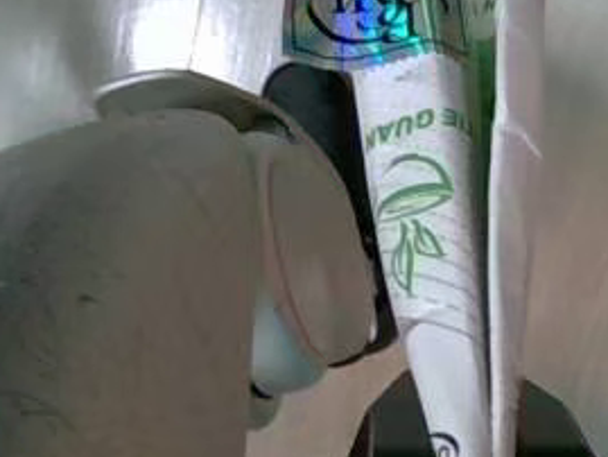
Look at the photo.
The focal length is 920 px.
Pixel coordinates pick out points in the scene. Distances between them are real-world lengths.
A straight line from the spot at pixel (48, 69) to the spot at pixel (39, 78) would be 1 cm long.
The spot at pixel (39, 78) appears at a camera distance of 64 cm.
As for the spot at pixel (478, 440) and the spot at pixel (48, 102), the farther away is the spot at pixel (48, 102).
